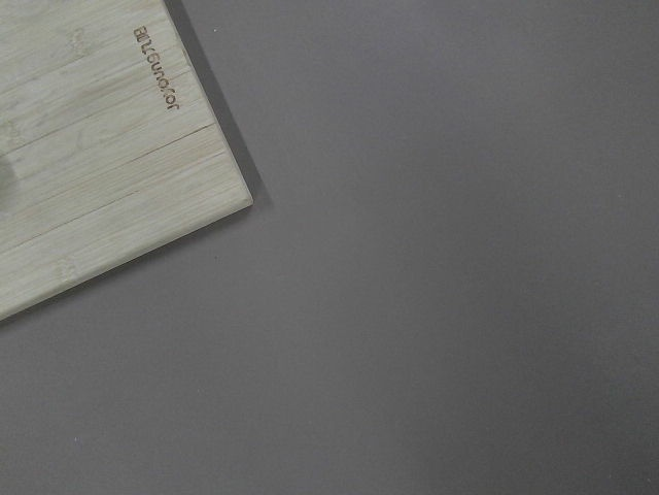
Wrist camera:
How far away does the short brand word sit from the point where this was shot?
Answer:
It's 0.362m away.
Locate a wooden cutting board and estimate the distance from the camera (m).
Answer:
[93, 175], 0.357m
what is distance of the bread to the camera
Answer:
I don't see any bread in this image.
